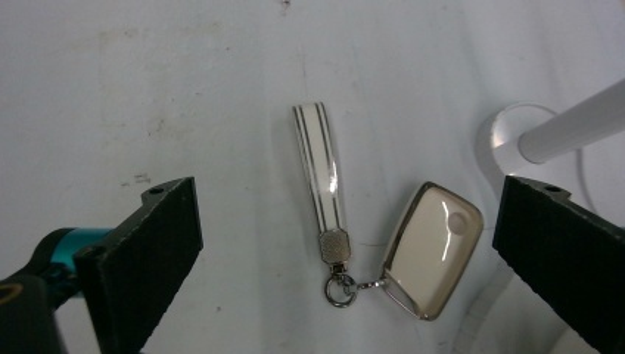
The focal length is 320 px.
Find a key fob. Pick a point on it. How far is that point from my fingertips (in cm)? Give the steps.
Where the fingertips would meet: pixel (337, 195), depth ≈ 11.2 cm
Key fob: pixel (431, 250), depth ≈ 16.9 cm
Ahead = object depth − fingertip depth = 16.9 − 11.2 = 5.7 cm
Right of the fingertips ≈ 5.4 cm
Down from the fingertips ≈ 3.2 cm
Total distance = √(ahead² + right² + down²) = √(5.7² + 5.4² + 3.2²) = 8.5 cm
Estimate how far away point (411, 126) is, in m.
0.196
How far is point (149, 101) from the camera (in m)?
0.189
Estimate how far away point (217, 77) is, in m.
0.195
